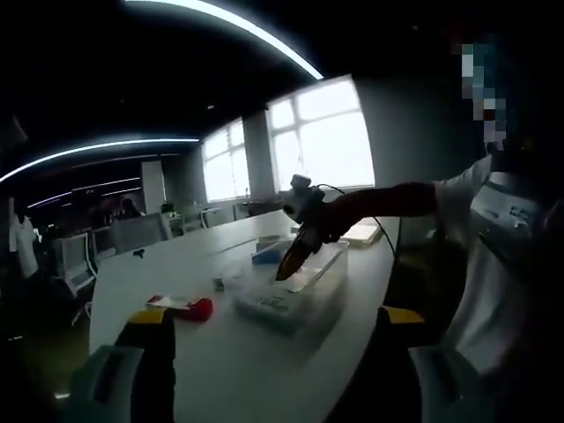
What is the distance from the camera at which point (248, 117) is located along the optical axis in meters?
3.320

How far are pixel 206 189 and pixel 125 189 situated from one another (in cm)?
272.6

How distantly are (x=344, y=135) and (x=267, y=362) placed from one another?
2756 mm

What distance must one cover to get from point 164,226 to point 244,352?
1471 millimetres

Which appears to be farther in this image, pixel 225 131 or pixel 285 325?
pixel 225 131

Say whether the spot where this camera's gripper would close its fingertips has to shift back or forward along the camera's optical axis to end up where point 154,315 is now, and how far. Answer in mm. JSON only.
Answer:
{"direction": "back", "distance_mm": 49}

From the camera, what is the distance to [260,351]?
206 millimetres

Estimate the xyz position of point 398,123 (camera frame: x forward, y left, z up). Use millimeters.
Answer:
(1767, -1518, 1278)

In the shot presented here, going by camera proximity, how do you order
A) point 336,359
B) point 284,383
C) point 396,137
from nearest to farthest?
point 284,383 → point 336,359 → point 396,137

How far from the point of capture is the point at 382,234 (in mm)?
623

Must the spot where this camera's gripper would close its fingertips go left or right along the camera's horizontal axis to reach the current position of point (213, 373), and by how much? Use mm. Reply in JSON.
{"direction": "left", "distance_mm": 78}

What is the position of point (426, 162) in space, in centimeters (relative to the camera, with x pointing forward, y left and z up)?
(166.6, -178.7, 75.0)

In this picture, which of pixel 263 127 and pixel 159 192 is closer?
pixel 263 127

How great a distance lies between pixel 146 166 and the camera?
4.586 metres

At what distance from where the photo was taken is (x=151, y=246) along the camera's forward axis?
35.74 inches

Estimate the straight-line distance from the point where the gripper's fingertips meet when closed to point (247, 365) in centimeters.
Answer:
14.2

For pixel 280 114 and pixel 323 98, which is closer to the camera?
pixel 323 98

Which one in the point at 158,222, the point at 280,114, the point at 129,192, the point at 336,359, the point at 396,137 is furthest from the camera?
the point at 129,192

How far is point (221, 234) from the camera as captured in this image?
100.2cm

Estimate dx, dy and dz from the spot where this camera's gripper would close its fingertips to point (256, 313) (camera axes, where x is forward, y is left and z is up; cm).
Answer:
(17.1, 3.9, -10.4)

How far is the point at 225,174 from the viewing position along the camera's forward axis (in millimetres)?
4202

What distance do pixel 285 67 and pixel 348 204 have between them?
3.203 m

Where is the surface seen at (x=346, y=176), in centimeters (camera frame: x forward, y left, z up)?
(248.0, -95.3, 67.3)

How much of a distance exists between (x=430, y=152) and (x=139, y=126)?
520.6cm

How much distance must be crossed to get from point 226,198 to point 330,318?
14.354 feet

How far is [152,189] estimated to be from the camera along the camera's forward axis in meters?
4.822

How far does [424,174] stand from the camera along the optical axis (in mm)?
1726
